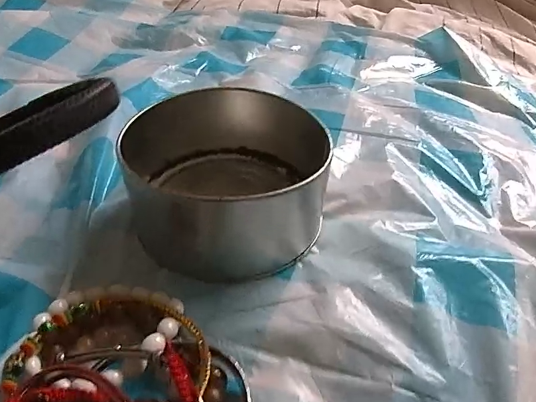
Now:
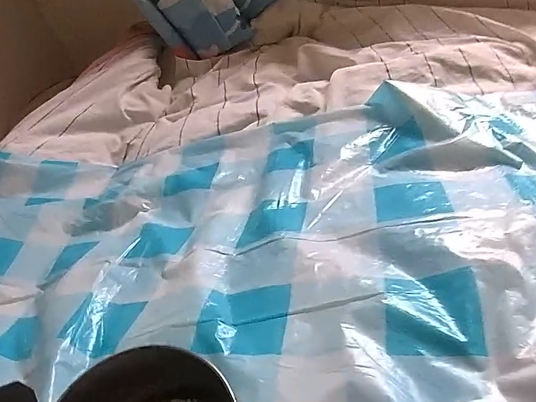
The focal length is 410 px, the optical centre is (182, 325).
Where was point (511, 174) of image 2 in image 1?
[526, 128]
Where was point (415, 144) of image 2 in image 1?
[453, 78]
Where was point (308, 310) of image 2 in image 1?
[358, 132]
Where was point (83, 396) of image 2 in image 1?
[171, 114]
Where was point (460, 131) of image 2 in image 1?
[493, 84]
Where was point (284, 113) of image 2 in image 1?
[341, 19]
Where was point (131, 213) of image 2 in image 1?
[185, 43]
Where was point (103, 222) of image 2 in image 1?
[155, 43]
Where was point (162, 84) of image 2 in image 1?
out of view
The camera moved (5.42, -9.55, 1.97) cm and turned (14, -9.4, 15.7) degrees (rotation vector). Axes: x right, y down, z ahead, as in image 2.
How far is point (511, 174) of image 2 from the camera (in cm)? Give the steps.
Same point in image 1: (526, 128)
Lens distortion: too large to triangulate
Estimated depth ≈ 21.8 cm
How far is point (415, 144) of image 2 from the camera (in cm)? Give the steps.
Same point in image 1: (453, 78)
Lens distortion: too large to triangulate
Estimated depth ≈ 29.8 cm
